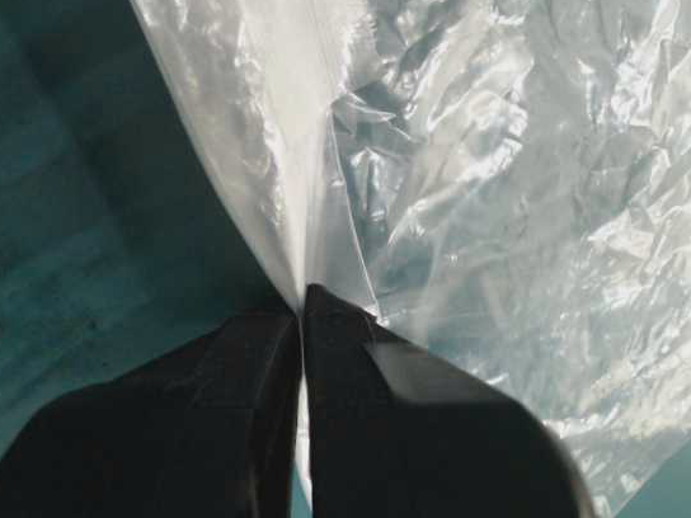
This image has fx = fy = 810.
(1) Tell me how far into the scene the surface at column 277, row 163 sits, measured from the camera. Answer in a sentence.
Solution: The photo places the surface at column 277, row 163 at a depth of 15.8 cm.
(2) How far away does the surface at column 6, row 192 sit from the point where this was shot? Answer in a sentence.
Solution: Seen from the camera, the surface at column 6, row 192 lies at a depth of 11.4 cm.
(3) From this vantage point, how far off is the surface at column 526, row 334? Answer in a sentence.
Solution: The surface at column 526, row 334 lies at roughly 19.5 cm from the camera.
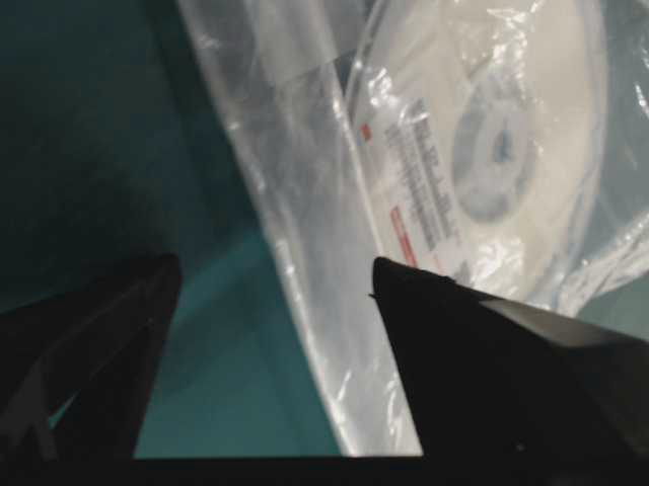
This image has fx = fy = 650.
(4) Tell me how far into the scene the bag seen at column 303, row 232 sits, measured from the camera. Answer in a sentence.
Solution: The photo places the bag seen at column 303, row 232 at a depth of 17.5 cm.
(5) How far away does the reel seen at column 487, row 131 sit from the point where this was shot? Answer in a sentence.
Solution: Seen from the camera, the reel seen at column 487, row 131 lies at a depth of 22.3 cm.
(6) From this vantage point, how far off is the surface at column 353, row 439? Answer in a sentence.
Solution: The surface at column 353, row 439 lies at roughly 21.0 cm from the camera.
